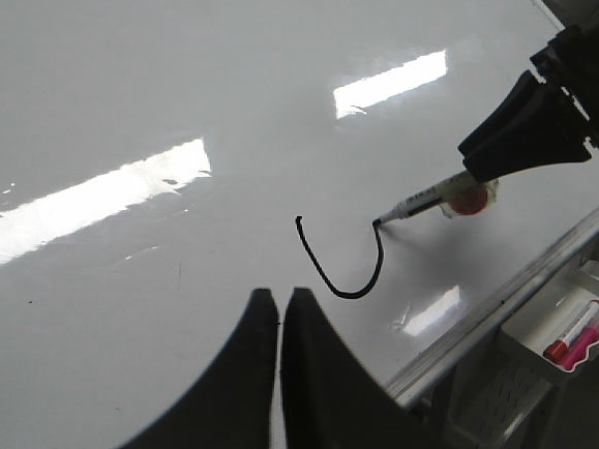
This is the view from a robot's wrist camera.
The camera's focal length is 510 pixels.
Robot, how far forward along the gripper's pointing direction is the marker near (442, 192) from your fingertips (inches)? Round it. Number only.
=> 10
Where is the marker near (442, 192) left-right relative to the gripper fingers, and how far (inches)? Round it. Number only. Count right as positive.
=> 5
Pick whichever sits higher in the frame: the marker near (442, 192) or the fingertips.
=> the marker near (442, 192)
